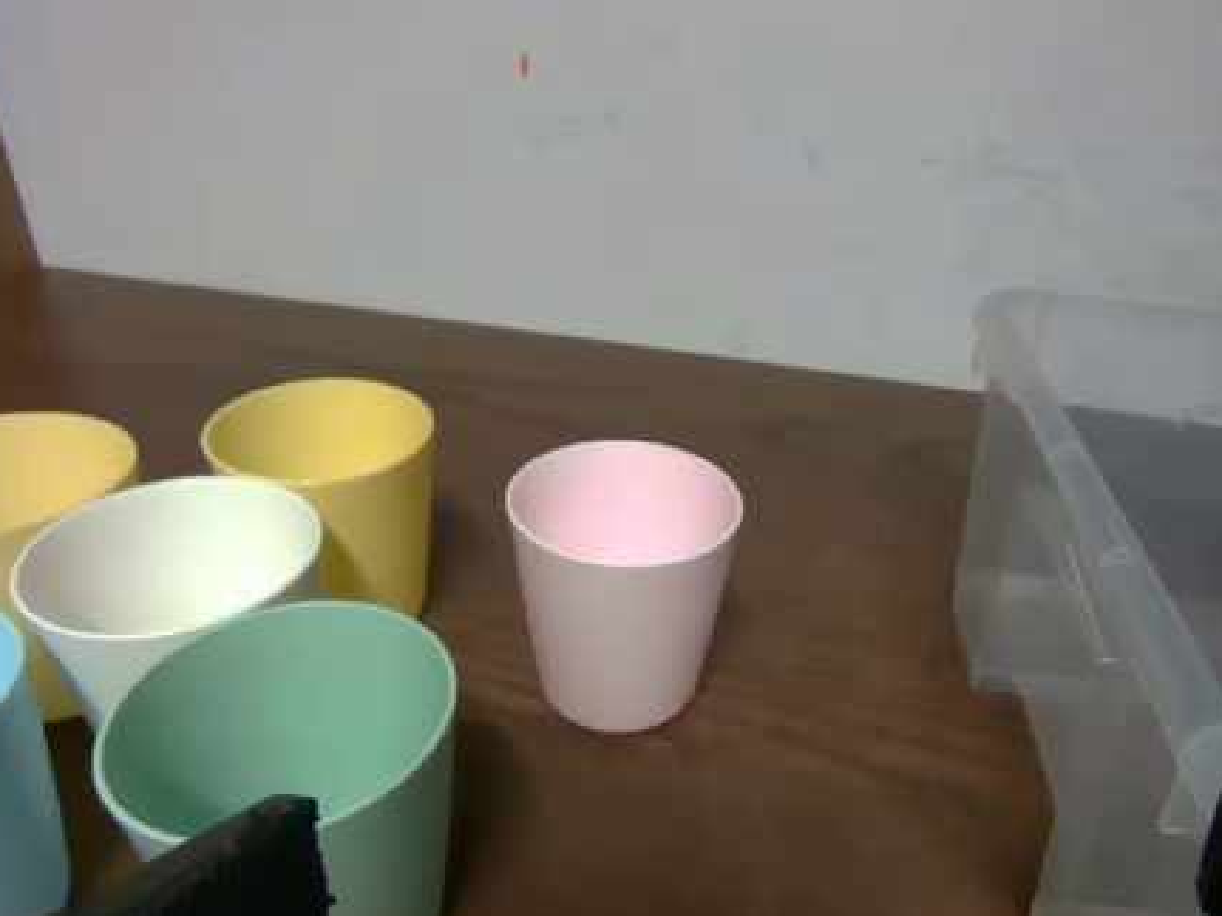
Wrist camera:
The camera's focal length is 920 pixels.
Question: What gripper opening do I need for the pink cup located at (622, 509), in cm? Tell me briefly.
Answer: roughly 6.7 centimeters

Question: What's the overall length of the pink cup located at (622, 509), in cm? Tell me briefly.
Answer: Looks like 10.3 centimeters.

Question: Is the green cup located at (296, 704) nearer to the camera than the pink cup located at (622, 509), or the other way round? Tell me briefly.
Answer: the green cup

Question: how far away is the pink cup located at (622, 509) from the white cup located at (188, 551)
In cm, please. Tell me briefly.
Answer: Somewhere around 14.2 centimeters.

